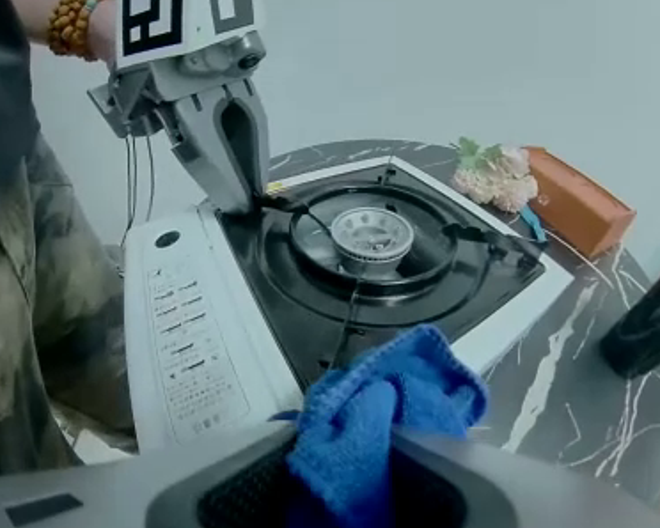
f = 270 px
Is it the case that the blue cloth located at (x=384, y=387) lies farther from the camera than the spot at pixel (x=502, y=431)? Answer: no
